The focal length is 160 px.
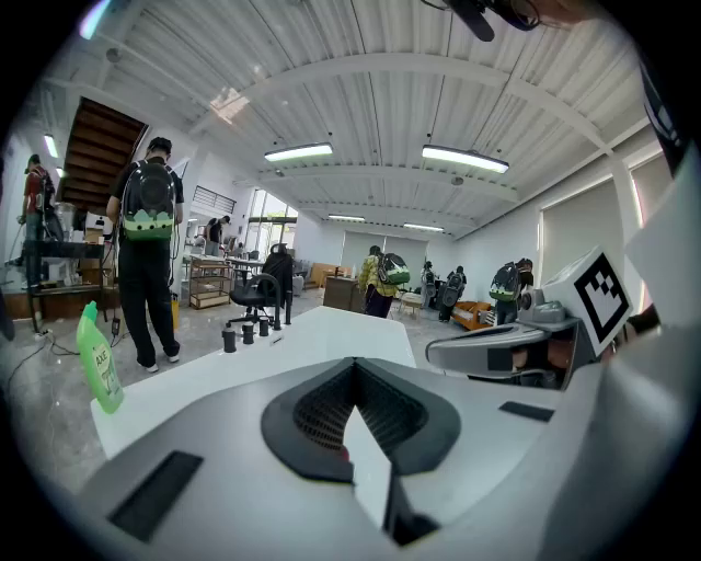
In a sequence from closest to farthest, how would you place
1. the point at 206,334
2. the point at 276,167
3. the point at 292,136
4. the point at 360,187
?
the point at 206,334 → the point at 292,136 → the point at 276,167 → the point at 360,187

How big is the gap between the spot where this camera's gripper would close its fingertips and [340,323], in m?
1.05

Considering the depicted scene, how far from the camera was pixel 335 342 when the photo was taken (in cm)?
84.5

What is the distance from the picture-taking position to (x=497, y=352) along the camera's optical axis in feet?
0.29

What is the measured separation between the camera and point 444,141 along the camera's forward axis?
67.20 inches

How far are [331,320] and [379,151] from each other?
2.65 m

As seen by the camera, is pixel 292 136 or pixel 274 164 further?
pixel 274 164

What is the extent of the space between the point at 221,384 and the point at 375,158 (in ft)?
10.67

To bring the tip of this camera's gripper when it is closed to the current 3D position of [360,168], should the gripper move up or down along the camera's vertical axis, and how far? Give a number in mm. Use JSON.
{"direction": "up", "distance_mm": 2072}

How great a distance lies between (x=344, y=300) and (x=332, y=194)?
304.6 centimetres

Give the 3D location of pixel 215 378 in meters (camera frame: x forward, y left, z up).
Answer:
(0.373, 0.414, -0.310)

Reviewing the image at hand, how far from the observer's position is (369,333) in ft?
3.37

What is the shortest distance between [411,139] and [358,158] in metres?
0.98

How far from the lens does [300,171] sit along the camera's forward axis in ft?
9.78

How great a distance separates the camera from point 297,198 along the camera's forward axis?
15.335ft

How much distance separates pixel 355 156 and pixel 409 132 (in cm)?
103.9

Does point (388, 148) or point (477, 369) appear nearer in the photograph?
point (477, 369)

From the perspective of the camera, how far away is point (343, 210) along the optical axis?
468.6 centimetres

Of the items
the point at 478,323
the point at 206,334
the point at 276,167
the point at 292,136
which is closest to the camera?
the point at 206,334

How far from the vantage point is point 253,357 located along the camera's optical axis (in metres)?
0.55

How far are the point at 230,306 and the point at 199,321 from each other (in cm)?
81.6

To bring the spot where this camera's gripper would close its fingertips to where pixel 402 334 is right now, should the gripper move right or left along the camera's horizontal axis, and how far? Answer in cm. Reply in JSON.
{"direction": "right", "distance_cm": 34.1}

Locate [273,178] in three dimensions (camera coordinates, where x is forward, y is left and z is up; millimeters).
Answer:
(3142, 1715, 2206)

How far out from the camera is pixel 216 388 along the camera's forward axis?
34.2 cm

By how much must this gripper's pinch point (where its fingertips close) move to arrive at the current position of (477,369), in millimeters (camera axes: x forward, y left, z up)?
(-10, -90, -18)

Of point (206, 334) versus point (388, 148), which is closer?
point (206, 334)

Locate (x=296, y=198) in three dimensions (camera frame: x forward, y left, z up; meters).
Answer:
(4.629, 1.660, 2.401)
